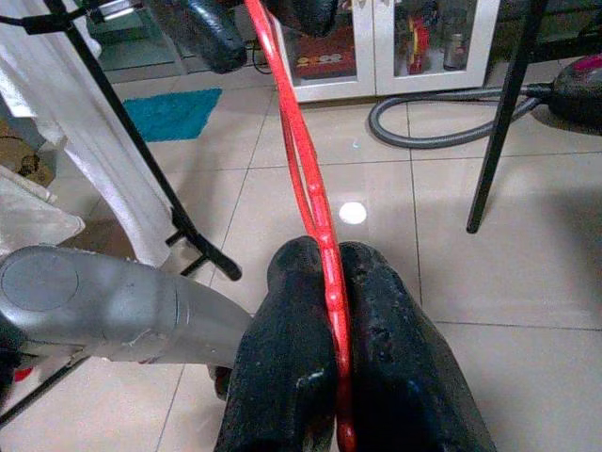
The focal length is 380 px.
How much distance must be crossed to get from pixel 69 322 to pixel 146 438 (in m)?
0.61

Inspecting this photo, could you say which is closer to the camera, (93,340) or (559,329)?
(93,340)

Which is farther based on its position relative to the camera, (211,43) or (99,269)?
(99,269)

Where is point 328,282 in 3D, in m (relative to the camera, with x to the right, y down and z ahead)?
(0.005, 0.011, 0.070)

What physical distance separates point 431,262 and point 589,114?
63.3cm

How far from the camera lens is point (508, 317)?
0.79 meters

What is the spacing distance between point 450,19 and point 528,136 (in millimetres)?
429

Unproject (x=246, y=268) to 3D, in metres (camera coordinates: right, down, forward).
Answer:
(-0.140, 0.125, 1.003)

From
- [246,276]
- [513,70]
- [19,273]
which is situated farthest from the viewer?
[246,276]

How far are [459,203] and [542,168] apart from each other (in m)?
0.25

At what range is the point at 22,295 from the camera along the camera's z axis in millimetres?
294

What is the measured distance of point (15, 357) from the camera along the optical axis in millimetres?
321

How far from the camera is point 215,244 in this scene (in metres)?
1.09

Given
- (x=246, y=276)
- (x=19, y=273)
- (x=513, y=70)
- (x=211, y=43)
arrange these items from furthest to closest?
(x=246, y=276), (x=513, y=70), (x=19, y=273), (x=211, y=43)

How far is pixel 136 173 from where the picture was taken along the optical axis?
31.97 inches

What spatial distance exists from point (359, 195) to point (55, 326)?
34.87 inches

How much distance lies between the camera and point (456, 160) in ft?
3.62

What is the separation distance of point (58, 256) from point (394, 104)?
4.057 ft

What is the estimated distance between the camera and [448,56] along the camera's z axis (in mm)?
1247

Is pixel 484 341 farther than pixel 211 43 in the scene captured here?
Yes

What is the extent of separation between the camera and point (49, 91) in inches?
23.74

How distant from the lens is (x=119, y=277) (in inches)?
13.33

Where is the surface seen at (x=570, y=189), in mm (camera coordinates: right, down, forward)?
(681, -80, 949)
